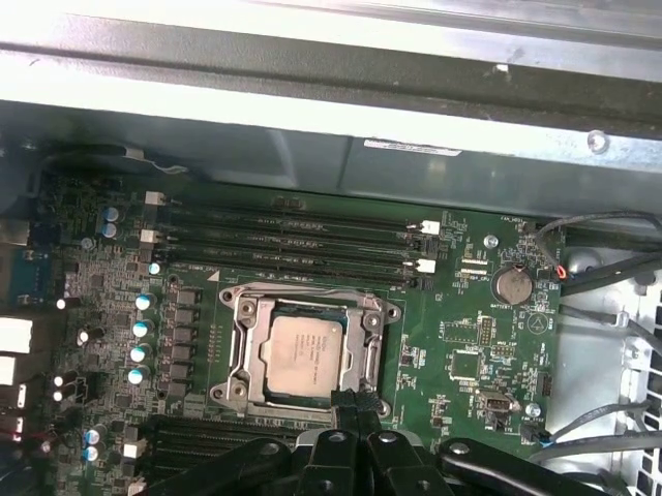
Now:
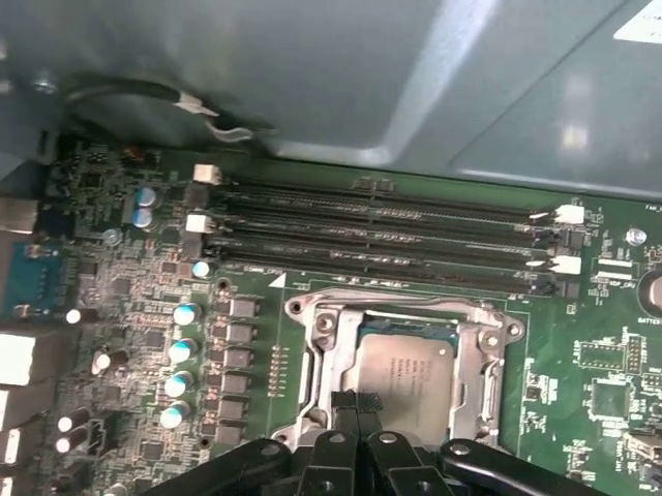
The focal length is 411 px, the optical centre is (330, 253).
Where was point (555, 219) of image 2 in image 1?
[421, 230]
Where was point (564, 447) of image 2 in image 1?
[429, 400]
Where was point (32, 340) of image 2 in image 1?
[30, 322]
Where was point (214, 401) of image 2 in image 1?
[167, 365]
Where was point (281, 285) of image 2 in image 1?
[217, 279]
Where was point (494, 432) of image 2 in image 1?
[374, 388]
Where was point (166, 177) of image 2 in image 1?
[128, 196]
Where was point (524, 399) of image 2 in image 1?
[400, 364]
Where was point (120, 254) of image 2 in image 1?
[95, 257]
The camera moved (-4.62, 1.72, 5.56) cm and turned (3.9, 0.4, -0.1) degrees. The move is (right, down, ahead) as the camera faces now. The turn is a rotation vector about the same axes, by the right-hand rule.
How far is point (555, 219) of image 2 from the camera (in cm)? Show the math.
In image 1: (421, 230)
Lens distortion: small
Without the rotation = (421, 230) rotated by (-3.9, -0.4, 0.1) degrees = (418, 258)
Shift in x = 418 − 555 = -137 px
Pixels from centre = 418 − 330 = 88 px
Depth = (focal length × move right − pixels from centre × move ahead) ÷ shift = (411 × (-4.62) − 88 × 5.56) ÷ (-137) = (-1898.82 − 489.28) ÷ (-137) = -2388.1 ÷ (-137) = 17.4 cm
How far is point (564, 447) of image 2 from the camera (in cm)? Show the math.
In image 1: (429, 400)
Lens distortion: small
Without the rotation = (429, 400) rotated by (-3.9, -0.4, 0.1) degrees = (428, 432)
Shift in x = 428 − 564 = -136 px
Pixels from centre = 428 − 330 = 98 px
Depth = (focal length × move right − pixels from centre × move ahead) ÷ shift = (411 × (-4.62) − 98 × 5.56) ÷ (-136) = (-1898.82 − 544.88) ÷ (-136) = -2443.7 ÷ (-136) = 18.0 cm
